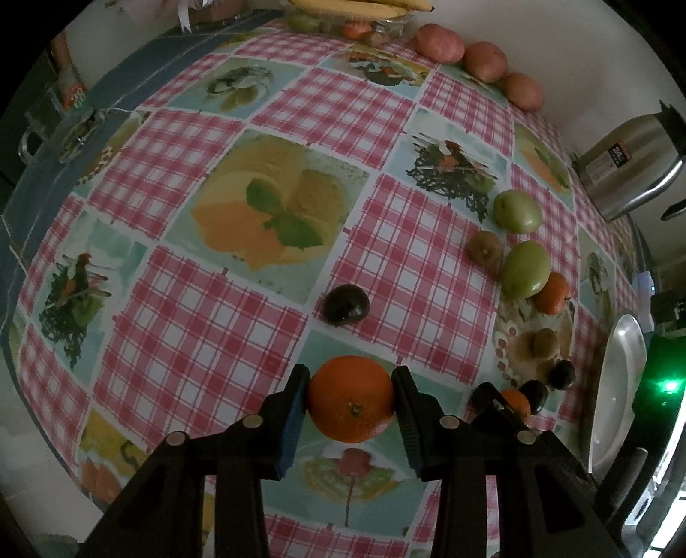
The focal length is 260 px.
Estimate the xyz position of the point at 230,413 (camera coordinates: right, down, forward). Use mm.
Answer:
(-70, 67, 136)

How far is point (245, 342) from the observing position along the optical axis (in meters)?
0.148

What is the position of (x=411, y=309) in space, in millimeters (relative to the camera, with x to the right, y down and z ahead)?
(42, 5, 170)

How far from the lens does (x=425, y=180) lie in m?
0.196

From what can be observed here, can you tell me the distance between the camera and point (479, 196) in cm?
20.4

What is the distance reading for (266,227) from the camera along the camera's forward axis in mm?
165

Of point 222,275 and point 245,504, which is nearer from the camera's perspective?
point 245,504

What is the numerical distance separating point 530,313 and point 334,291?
6.86 inches

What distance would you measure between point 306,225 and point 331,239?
20 mm

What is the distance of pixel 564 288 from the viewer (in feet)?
0.544

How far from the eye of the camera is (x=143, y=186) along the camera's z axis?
0.154 metres

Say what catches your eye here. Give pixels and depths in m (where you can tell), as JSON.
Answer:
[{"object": "dark plum", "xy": [345, 304], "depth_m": 0.143}, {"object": "steel kettle", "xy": [630, 166]}]

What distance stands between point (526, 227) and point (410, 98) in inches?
7.27

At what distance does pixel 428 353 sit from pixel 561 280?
138 millimetres

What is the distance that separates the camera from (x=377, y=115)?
20.4 cm

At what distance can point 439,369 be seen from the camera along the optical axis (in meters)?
0.166

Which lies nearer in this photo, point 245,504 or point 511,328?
point 245,504
